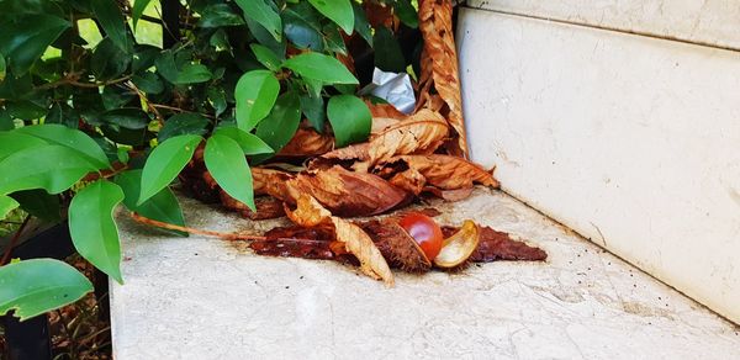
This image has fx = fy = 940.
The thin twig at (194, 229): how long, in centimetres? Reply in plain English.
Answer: I'd put the thin twig at (194, 229) at 10.2 centimeters.
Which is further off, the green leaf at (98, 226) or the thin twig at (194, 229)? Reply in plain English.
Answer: the thin twig
